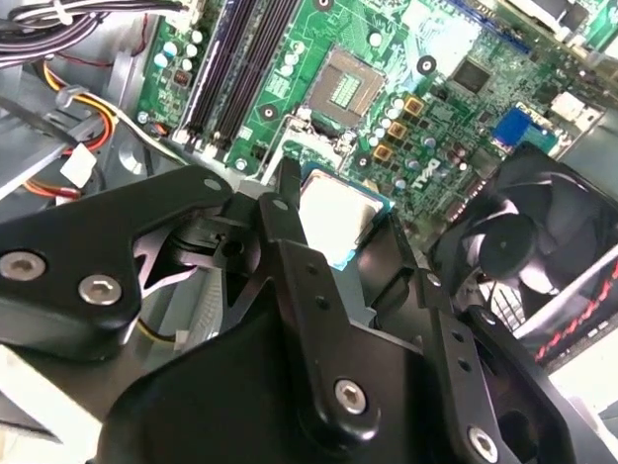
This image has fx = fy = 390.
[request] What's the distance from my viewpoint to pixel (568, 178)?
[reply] Roughly 193 mm.
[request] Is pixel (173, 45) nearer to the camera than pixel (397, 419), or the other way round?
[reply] Pixel (397, 419).
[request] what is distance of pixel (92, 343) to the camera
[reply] Roughly 63 mm.
